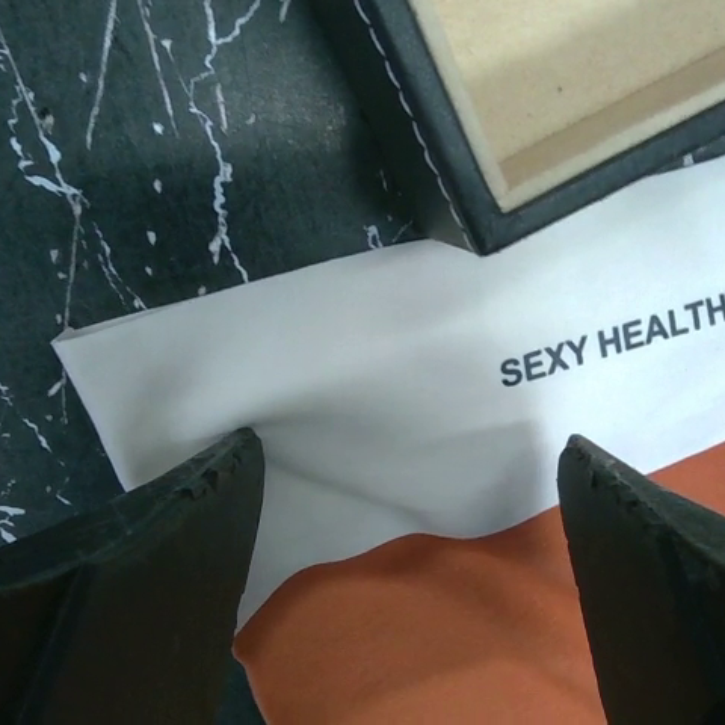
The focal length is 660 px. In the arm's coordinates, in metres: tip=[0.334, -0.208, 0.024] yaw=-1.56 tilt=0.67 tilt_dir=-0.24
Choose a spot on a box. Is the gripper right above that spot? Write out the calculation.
Box: at (539, 98)
Where the gripper would land: (402, 434)
Gap right in the image ≈ 0.029 m
Gap up in the image ≈ 0.076 m
Image right, in the arm's axes = (cos(yaw), sin(yaw)) = (cos(-1.56), sin(-1.56)) = (0.011, -1.000)
Image up, in the arm's axes = (-sin(yaw), cos(yaw)) = (1.000, 0.011)
Move = gap right * image right + gap up * image up = 0.029 * (0.011, -1.000) + 0.076 * (1.000, 0.011) = (0.076, -0.028) m
Target = tip + move = (0.334, -0.208) + (0.076, -0.028) = (0.410, -0.236) m
Distance to move = sqrt(0.076^2 + (-0.028)^2) = 0.081 m
Lined up (within 0.02 m)? 0.081 >= 0.02, so no
